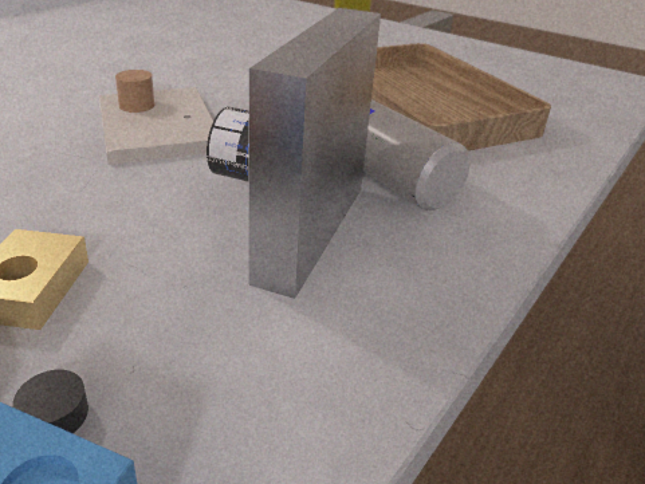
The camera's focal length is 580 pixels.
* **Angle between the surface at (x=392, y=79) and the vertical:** 90°
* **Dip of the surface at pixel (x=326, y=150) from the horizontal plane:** 90°
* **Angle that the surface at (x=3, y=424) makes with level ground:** 0°
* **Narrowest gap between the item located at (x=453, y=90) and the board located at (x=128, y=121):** 0.148 metres
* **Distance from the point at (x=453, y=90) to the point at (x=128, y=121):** 0.343 metres
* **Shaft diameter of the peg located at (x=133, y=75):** 0.033 metres
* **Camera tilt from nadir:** 54°
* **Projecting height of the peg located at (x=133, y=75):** 0.030 metres
